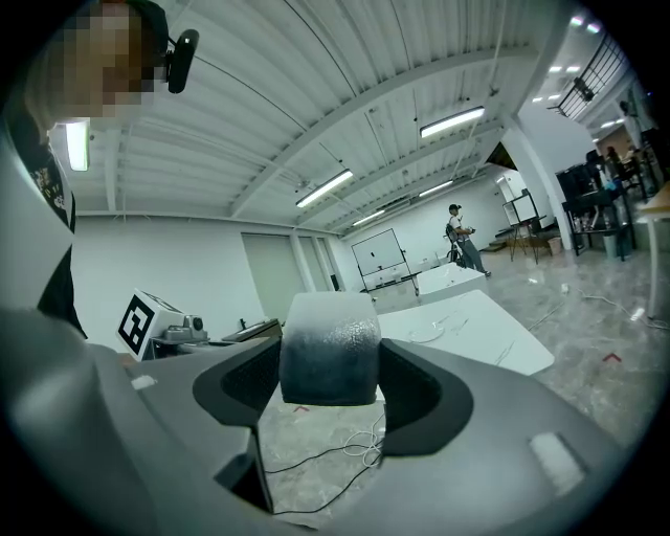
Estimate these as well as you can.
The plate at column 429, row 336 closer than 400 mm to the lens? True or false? False.
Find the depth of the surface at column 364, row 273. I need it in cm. 430.2 cm.
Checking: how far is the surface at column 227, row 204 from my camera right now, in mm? 2525 mm.
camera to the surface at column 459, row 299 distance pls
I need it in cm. 74.3 cm.
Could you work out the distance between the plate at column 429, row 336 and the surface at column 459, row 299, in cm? 37.8 cm.
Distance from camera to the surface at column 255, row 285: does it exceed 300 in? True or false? False.
